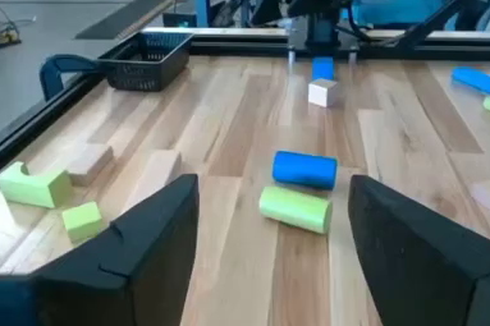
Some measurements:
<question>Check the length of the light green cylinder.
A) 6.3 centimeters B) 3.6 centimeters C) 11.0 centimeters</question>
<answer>A) 6.3 centimeters</answer>
